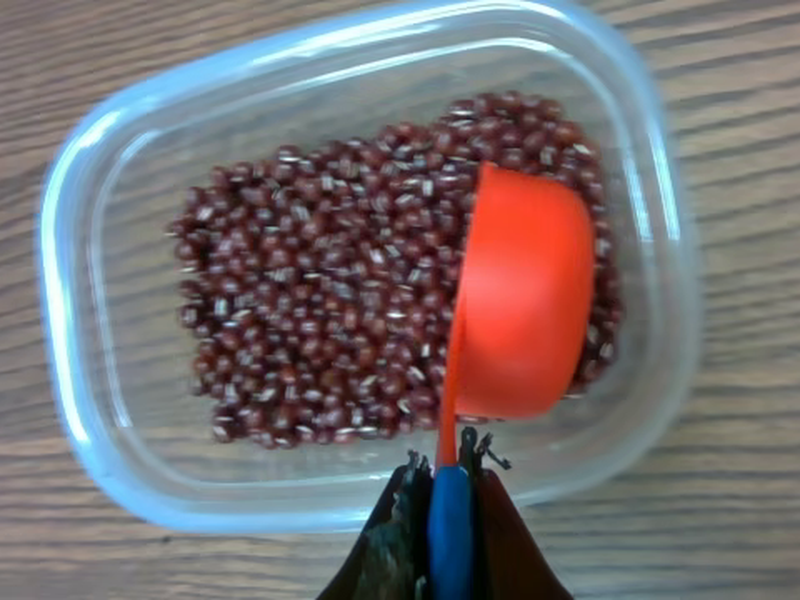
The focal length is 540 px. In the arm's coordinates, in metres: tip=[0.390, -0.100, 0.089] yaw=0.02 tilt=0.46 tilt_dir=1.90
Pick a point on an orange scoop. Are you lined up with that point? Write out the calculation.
Orange scoop: pixel (490, 389)
Spot straight below the gripper: (503, 400)
Error right in the picture ≈ 0.002 m
Error up in the picture ≈ 0.015 m
Picture right, in the arm's axes = (cos(yaw), sin(yaw)) = (cos(0.02), sin(0.02)) = (1.000, 0.020)
Picture up, in the arm's axes = (-sin(yaw), cos(yaw)) = (-0.020, 1.000)
Move = error right × picture right + error up × picture up = 0.002 × (1.000, 0.020) + 0.015 × (-0.020, 1.000) = (0.002, 0.015) m
New position = tip + move = (0.390, -0.100) + (0.002, 0.015) = (0.392, -0.085) m
Distance to move = √(0.002² + 0.015²) = 0.015 m
Lined up (within 0.02 m)? 0.015 < 0.02, so yes
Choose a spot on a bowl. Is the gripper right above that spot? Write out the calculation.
Bowl: pixel (324, 480)
Spot straight below the gripper: (503, 400)
Error right in the picture ≈ -0.067 m
Error up in the picture ≈ -0.032 m
Picture right, in the arm's axes = (cos(yaw), sin(yaw)) = (cos(0.02), sin(0.02)) = (1.000, 0.020)
Picture up, in the arm's axes = (-sin(yaw), cos(yaw)) = (-0.020, 1.000)
Move = error right × picture right + error up × picture up = -0.067 × (1.000, 0.020) + (-0.032) × (-0.020, 1.000) = (-0.066, -0.033) m
New position = tip + move = (0.390, -0.100) + (-0.066, -0.033) = (0.324, -0.133) m
Distance to move = √((-0.066)² + (-0.033)²) = 0.074 m
Lined up (within 0.02 m)? 0.074 ≥ 0.02, so no
